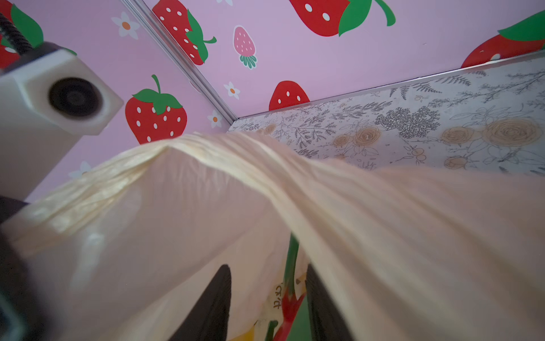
[request] How far should I advance the hand so its fingertips are level with the green stem at [390, 18]?
[reply] The green stem at [390, 18]: 311 mm.
[request] In the approach direction, what's the distance between the fingertips and the green leaf at [356, 11]?
[reply] It's 335 mm.
[request] need to line up on the green stem at [390, 18], how much each way
[reply] 200 mm right and 149 mm up should do it.
[request] gripper has to go right for the green leaf at [356, 11]? Yes or no?
[reply] yes
